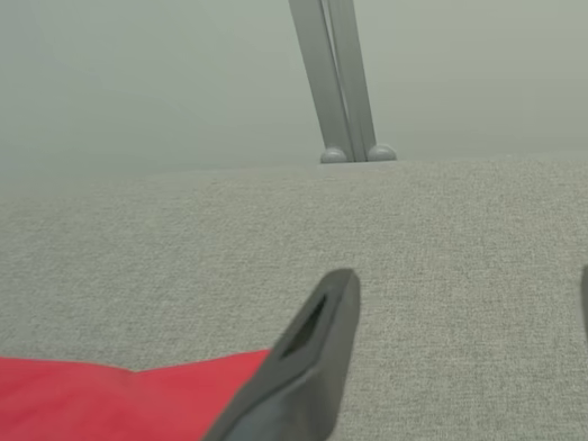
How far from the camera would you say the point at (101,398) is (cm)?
~27.3 cm
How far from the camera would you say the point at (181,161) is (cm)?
~89.0 cm
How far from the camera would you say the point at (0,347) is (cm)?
~37.0 cm
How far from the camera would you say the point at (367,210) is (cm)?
~40.6 cm
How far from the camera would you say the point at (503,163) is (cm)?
~44.2 cm
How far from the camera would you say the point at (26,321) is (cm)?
~38.4 cm
